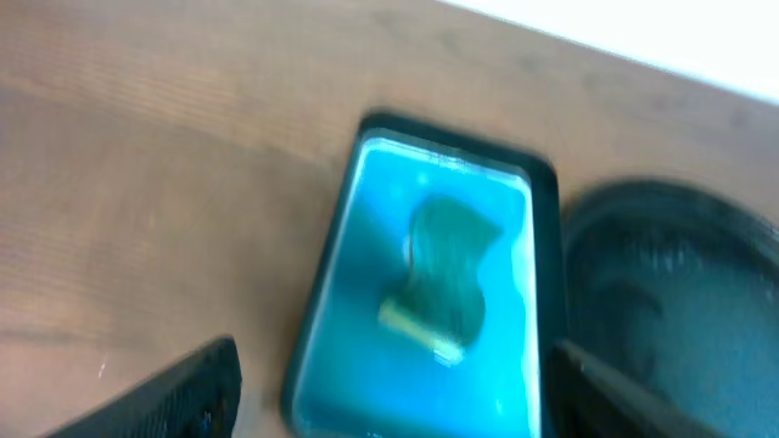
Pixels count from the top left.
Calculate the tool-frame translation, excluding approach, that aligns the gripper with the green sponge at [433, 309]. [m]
right by 0.030 metres; down by 0.106 metres
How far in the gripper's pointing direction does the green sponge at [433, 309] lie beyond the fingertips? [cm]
15.0 centimetres
